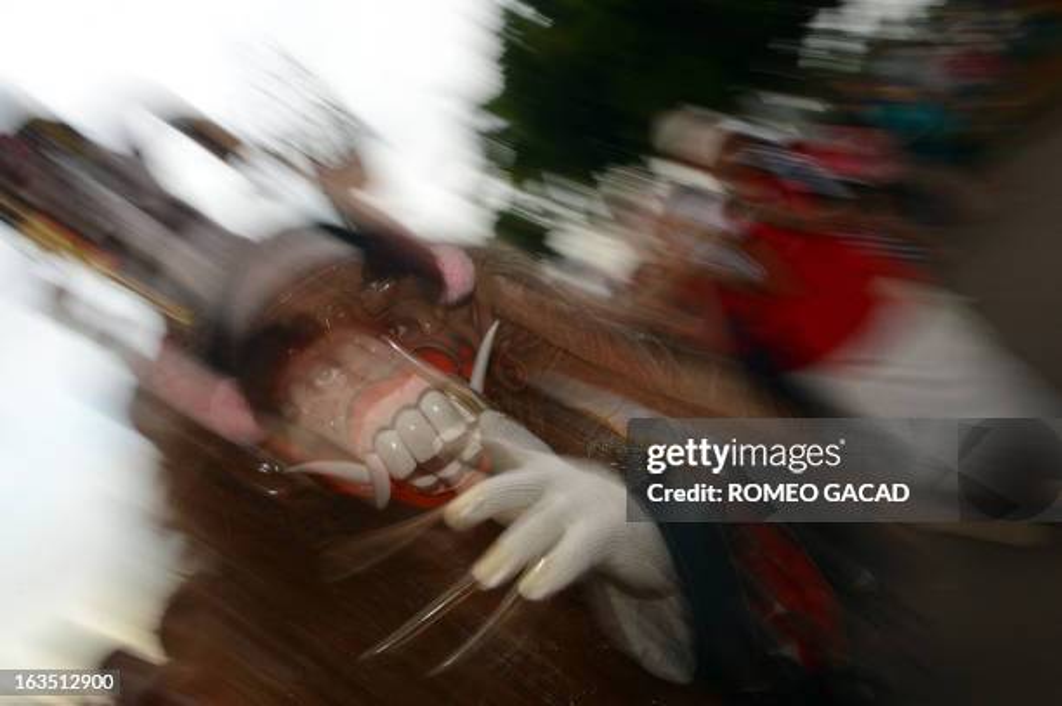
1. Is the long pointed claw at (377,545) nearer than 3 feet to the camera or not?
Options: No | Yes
No
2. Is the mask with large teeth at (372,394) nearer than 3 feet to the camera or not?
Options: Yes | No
No
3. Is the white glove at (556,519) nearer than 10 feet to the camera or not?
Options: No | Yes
Yes
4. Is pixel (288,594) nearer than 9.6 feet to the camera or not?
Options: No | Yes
Yes
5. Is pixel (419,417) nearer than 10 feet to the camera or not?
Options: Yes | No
Yes
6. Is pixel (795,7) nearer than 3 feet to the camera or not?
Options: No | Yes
No
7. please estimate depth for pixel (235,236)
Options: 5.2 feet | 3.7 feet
5.2 feet
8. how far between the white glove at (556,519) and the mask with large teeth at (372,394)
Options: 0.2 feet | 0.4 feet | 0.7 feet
0.7 feet
